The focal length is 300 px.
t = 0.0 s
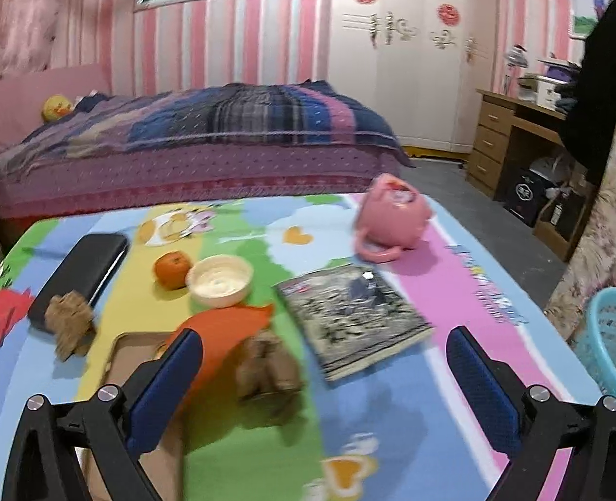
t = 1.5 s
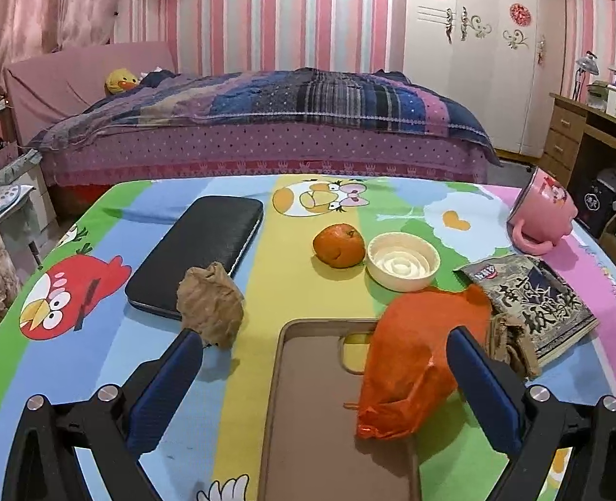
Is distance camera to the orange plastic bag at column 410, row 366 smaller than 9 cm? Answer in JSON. {"answer": false}
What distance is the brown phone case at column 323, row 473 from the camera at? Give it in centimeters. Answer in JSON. {"answer_cm": 11.8}
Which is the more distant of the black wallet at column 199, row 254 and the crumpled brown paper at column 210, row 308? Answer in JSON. {"answer": "black wallet"}
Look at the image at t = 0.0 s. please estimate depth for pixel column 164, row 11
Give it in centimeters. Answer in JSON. {"answer_cm": 195.7}
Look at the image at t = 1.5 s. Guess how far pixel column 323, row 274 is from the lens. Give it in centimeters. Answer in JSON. {"answer_cm": 24.4}
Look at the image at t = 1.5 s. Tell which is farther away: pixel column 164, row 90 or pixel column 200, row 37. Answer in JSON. {"answer": "pixel column 200, row 37"}
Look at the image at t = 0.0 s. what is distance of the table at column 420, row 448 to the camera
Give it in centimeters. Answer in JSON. {"answer_cm": 15.5}
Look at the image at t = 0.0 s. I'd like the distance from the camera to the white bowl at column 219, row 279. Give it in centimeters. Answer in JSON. {"answer_cm": 27.6}
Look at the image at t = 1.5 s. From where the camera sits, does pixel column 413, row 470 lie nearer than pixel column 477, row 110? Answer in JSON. {"answer": true}
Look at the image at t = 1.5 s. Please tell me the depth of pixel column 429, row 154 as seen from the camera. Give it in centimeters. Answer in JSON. {"answer_cm": 94.1}
